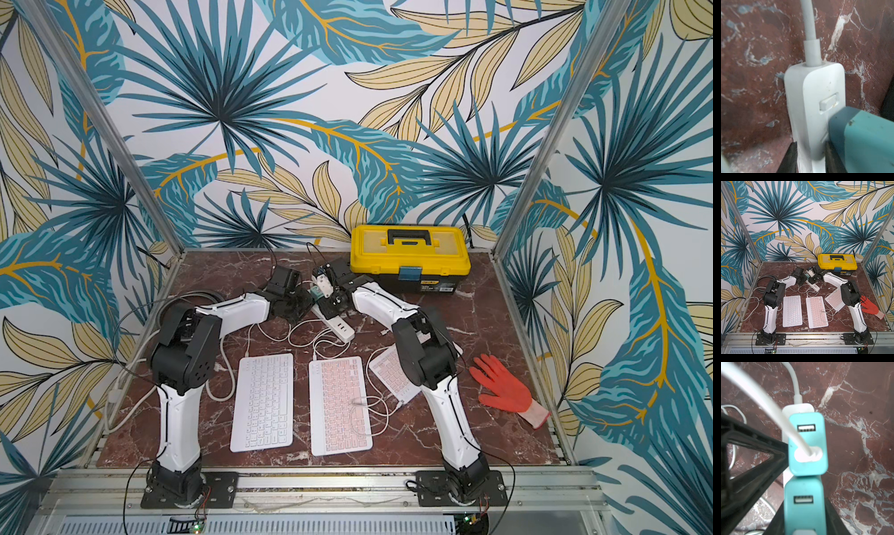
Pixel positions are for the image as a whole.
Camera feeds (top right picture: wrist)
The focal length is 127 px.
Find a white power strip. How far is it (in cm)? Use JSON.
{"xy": [811, 99], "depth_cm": 7.8}
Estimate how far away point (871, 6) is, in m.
0.146
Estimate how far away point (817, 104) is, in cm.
8.2
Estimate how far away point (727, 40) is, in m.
0.070
